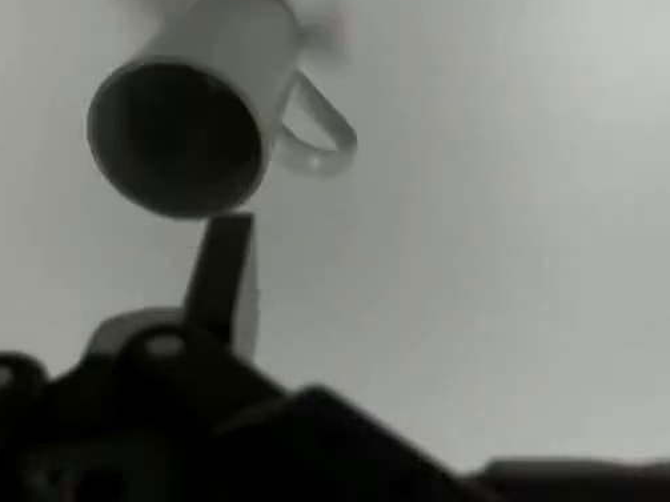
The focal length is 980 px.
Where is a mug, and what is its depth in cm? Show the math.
Location: (191, 133)
Edges: (164, 27), (250, 195)
Apparent size = sqrt((250 - 164)^2 + (195 - 27)^2) = 189 px
True size: about 9.1 cm
Distance from the camera = focal length * true size / apparent size = 980 * 9.1 / 189 = 47.2 cm
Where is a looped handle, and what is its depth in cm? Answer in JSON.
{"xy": [315, 160], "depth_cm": 55.3}
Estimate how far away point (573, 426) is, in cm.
66.1
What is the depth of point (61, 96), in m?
0.591
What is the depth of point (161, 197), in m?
0.474
